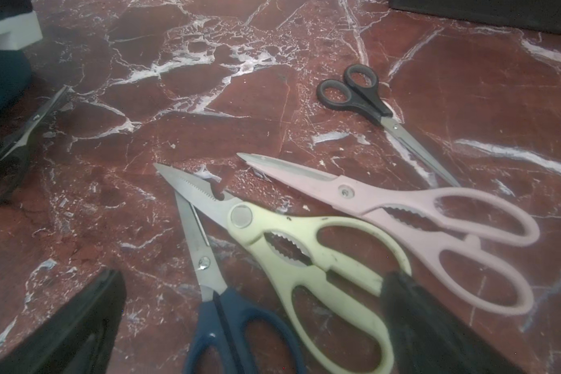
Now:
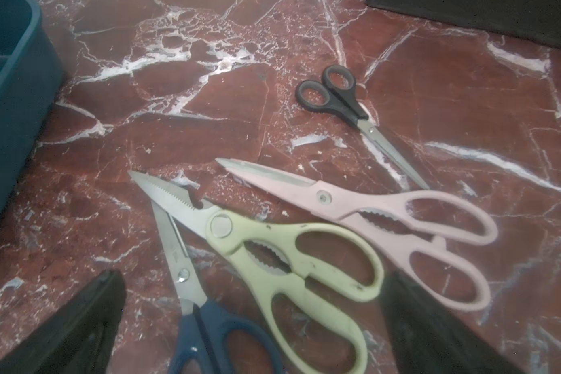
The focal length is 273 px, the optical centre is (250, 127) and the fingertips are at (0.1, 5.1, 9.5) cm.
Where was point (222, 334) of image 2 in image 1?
[242, 322]
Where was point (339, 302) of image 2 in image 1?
[363, 298]
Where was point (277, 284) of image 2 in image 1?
[297, 276]
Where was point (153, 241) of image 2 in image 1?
[176, 230]
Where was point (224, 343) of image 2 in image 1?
[244, 331]
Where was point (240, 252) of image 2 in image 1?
[260, 243]
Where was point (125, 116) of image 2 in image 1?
[152, 114]
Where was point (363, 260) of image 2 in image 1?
[388, 256]
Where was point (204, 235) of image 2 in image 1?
[224, 225]
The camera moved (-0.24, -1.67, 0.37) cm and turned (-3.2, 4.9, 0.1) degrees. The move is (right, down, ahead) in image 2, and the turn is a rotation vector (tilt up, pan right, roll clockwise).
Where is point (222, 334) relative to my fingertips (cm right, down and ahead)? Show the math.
In image 1: (242, 322)
Lens distortion: small
Corrected for the turn = (242, 322) rotated by (3.2, -4.9, -0.1) degrees = (220, 301)
Disparity in y = 301 - 334 = -33 px
Pixels from centre = 301 - 127 = 174 px
Depth = (focal length · move down - pixels from centre · move ahead) / disparity = (273 · (-1.67) - 174 · 0.37) / (-33) = (-455.91 - 64.38) / (-33) = -520.29 / (-33) = 15.8 cm
Right of the camera ≈ -1.6 cm
Down from the camera ≈ 11.2 cm
From the fingertips = (right, down, depth) - fingertips = (-1.6, 11.2, 15.8) - (0.1, 5.1, 9.5) = (-1.7, 6.1, 6.3) cm
Between the fingers? no
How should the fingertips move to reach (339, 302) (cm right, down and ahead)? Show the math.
In image 1: (363, 298)
Lens distortion: small
Corrected for the turn = (363, 298) rotated by (3.2, -4.9, -0.1) degrees = (334, 273)
Disparity in y = 273 - 302 = -29 px
Pixels from centre = 273 - 127 = 146 px
Depth = (focal length · move down - pixels from centre · move ahead) / disparity = (273 · (-1.67) - 146 · 0.37) / (-29) = (-455.91 - 54.02) / (-29) = -509.93 / (-29) = 17.6 cm
Right of the camera ≈ 5.8 cm
Down from the camera ≈ 10.5 cm
From the fingertips = (right, down, depth) - fingertips = (5.8, 10.5, 17.6) - (0.1, 5.1, 9.5) = (5.7, 5.4, 8.1) cm
Between the fingers? no
